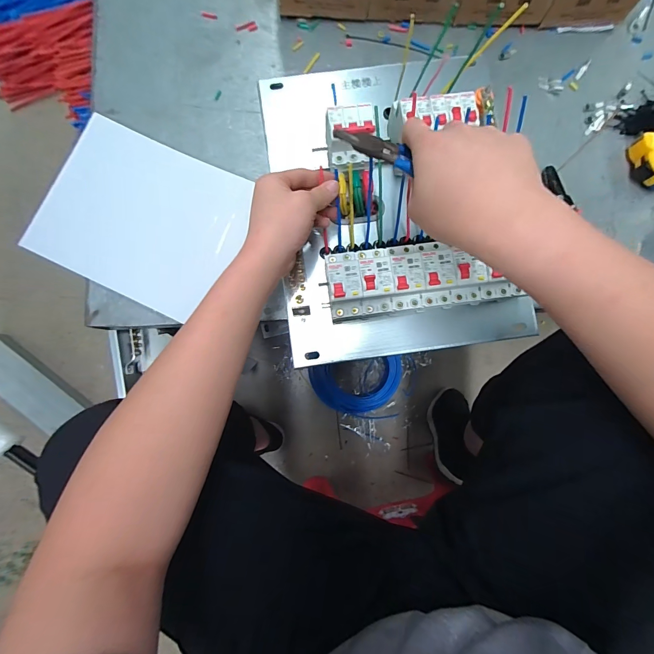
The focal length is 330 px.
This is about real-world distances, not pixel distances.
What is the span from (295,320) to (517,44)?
54.4 centimetres

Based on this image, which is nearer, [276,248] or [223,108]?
[276,248]

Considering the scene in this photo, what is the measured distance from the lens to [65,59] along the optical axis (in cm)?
89.4

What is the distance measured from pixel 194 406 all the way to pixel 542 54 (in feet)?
2.284

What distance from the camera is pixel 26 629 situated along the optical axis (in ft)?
0.613

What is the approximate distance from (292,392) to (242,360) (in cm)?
57.0

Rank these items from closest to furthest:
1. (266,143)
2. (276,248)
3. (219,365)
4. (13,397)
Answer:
1. (219,365)
2. (276,248)
3. (266,143)
4. (13,397)

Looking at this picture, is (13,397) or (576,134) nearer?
(576,134)

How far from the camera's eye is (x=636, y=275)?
208mm

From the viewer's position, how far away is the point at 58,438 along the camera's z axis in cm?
31.6

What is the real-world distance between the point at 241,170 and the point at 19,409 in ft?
2.631

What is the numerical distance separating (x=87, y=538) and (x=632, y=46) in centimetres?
90.6

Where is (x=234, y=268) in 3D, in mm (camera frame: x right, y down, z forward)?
(-87, -56, 316)

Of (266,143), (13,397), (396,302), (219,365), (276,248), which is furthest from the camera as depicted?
(13,397)

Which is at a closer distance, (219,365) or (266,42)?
(219,365)

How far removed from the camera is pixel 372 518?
431 mm

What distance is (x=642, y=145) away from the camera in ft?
1.571

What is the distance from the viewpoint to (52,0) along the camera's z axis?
3.084 ft

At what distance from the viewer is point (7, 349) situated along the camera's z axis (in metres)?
0.789

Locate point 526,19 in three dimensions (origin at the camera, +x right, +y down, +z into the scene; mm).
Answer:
(295, -454, 493)

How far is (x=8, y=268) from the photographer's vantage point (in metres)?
0.895

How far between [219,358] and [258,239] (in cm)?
12.3

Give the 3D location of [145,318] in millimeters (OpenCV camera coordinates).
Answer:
(-241, -11, 441)
